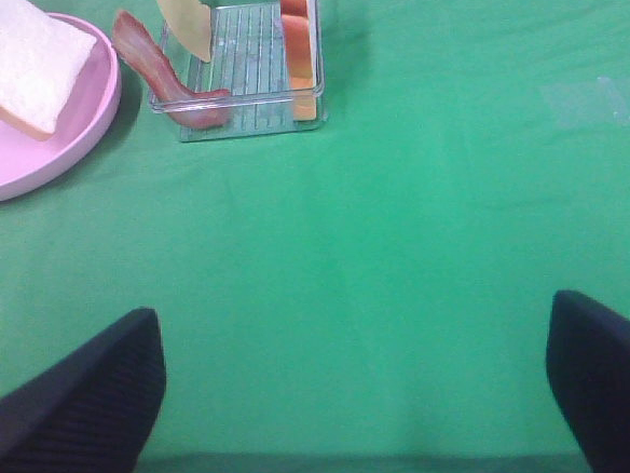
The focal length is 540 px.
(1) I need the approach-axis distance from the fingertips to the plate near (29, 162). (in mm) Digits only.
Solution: 316
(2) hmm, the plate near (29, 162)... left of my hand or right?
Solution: left
